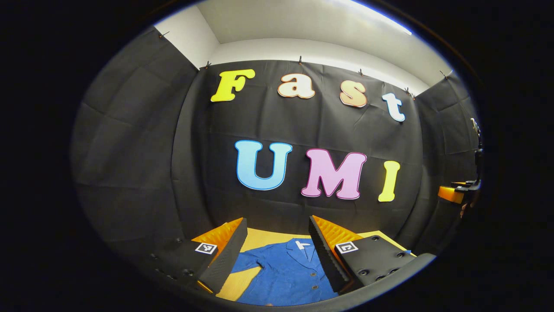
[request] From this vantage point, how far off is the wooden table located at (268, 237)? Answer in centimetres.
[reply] approx. 69.6 centimetres
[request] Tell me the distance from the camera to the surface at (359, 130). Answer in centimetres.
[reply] approx. 71.2 centimetres
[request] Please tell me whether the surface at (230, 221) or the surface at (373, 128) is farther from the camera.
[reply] the surface at (230, 221)
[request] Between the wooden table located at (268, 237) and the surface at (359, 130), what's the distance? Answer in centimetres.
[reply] approx. 90.3 centimetres
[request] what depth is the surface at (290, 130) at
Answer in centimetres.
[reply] approx. 78.7 centimetres
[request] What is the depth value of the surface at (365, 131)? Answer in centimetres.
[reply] approx. 70.1 centimetres
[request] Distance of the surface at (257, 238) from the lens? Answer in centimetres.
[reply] approx. 66.3 centimetres
